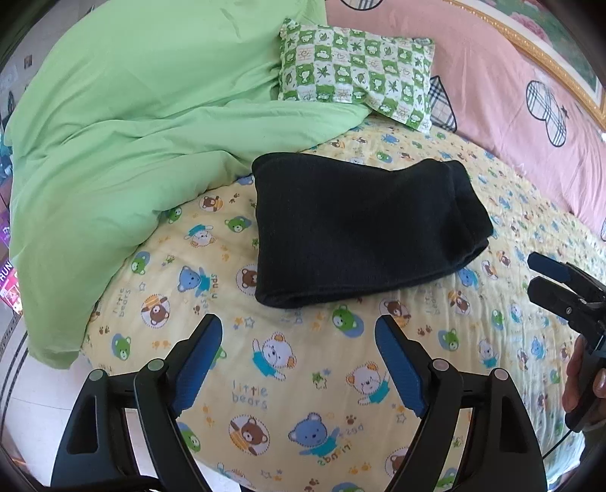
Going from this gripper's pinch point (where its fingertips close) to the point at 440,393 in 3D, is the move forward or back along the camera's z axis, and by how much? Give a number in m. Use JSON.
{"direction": "back", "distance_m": 0.075}

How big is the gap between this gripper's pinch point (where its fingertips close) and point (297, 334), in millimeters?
55

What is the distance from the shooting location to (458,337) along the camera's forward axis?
179mm

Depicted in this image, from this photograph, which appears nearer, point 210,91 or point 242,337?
point 242,337

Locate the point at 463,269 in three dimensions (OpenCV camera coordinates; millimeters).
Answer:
(205, 18, 236)

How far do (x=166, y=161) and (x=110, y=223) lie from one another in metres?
0.109

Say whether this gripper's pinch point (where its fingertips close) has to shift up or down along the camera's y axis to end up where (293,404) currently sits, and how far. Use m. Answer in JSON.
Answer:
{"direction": "down", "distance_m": 0.073}

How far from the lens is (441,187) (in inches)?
7.85

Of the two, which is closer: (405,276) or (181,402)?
(181,402)

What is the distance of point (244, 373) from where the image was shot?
6.11 inches

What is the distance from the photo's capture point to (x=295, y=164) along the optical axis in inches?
8.33

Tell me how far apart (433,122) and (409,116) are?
9.2cm

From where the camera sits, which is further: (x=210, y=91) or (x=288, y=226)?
(x=210, y=91)

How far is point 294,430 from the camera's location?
0.132m

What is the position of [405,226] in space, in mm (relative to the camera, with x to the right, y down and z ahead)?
(92, -25, 185)

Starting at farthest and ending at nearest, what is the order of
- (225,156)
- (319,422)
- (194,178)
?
(225,156)
(194,178)
(319,422)

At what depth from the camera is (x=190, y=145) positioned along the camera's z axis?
10.15 inches

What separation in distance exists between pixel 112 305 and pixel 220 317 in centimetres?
11.8

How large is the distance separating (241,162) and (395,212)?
0.208m

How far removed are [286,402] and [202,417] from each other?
0.218 ft

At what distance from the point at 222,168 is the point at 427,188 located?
239 millimetres

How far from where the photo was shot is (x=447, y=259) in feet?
0.606

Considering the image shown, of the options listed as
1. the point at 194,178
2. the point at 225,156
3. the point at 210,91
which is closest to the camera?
the point at 194,178

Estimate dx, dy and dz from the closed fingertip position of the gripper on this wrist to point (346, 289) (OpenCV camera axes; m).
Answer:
(0.036, -0.010, 0.037)

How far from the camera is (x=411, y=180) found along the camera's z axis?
0.660 feet

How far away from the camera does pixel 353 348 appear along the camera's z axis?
17.2 centimetres

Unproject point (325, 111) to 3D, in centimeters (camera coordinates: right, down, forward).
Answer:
(5.1, -26.3, 36.8)
